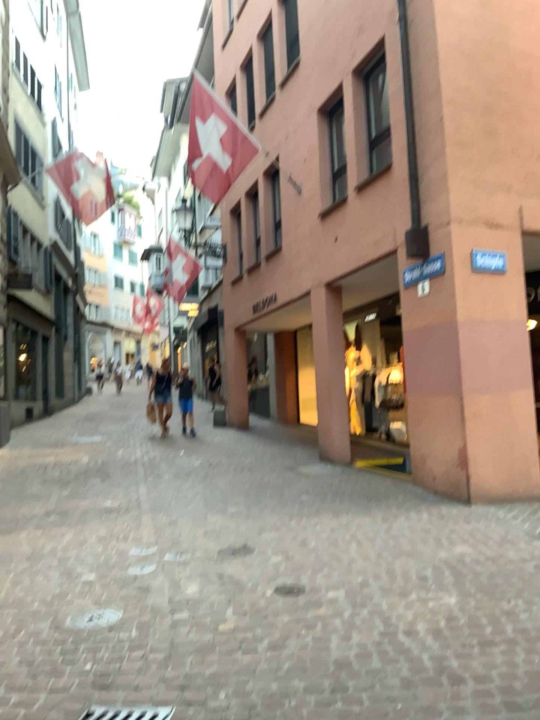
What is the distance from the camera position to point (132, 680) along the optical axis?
2641 mm

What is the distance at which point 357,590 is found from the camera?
12.0ft

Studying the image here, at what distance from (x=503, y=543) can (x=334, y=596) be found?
4.21 ft

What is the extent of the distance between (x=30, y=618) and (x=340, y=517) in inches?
94.8

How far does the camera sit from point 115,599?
12.3 ft

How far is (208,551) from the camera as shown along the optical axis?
14.5ft

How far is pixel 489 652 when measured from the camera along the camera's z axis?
2816 millimetres

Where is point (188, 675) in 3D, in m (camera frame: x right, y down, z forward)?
(-0.36, 1.44, 2.69)

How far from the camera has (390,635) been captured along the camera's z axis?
9.90 ft

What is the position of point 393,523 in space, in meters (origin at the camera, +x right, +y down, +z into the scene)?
(0.96, 1.31, 4.61)

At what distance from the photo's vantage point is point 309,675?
2646mm

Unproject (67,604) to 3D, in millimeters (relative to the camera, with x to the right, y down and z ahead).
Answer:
(-1215, 1524, 3635)

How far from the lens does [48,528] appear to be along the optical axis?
488 centimetres

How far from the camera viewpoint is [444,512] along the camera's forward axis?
187 inches
